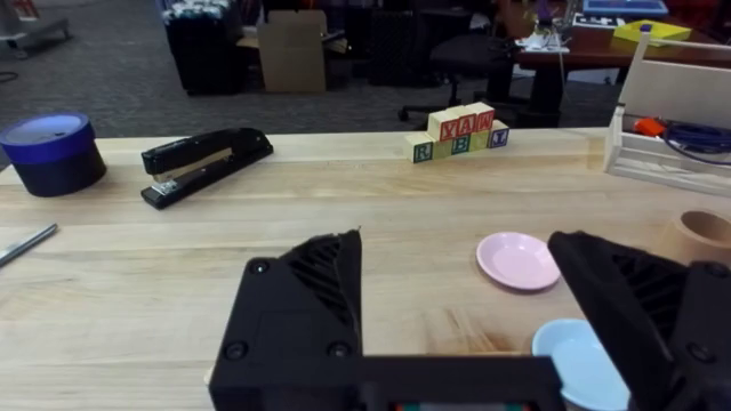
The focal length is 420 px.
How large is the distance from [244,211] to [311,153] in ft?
0.509

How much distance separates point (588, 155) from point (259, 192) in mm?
459

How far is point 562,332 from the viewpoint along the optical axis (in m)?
0.340

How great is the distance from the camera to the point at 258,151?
59.5cm

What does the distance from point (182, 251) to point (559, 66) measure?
1320 mm

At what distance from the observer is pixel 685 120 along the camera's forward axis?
56.8cm

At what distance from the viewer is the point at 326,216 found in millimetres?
484

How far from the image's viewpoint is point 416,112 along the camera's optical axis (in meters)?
2.768

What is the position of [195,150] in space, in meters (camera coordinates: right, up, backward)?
(-0.207, 0.074, -0.518)

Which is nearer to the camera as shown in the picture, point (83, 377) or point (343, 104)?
point (83, 377)

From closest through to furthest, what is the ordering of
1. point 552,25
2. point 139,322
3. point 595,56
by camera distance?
point 139,322, point 595,56, point 552,25

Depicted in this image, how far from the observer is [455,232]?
18.02 inches

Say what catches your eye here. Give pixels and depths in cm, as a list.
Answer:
- pink plate (520, 259): 41.4 cm
- light-blue plate (577, 360): 32.4 cm

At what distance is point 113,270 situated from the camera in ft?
1.372

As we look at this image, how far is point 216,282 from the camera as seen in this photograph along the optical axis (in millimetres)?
402

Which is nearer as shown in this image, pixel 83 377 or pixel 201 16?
pixel 83 377

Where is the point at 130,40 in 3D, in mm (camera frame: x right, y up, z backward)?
(-2460, 1798, -4419)

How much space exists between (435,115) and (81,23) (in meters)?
6.135
